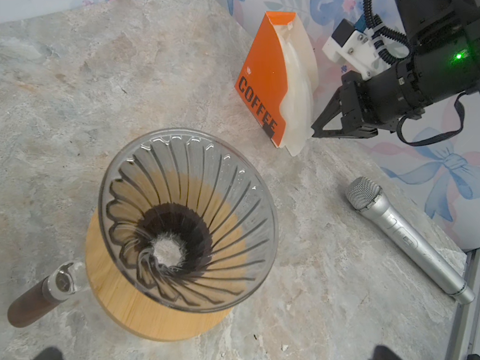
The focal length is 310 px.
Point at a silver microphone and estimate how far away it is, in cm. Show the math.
Position in the image: (406, 236)
Edge pixels: (351, 182), (474, 297)
Span in pixels = sqrt((474 - 351)^2 + (297 - 182)^2) = 168 px
Physical span: about 23.9 cm
Distance from the camera = focal length * physical span / span in pixels = 310 * 23.9 / 168 = 44.1 cm
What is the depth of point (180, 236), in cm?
25.0
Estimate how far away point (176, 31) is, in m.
0.541
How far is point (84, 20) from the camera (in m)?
0.473
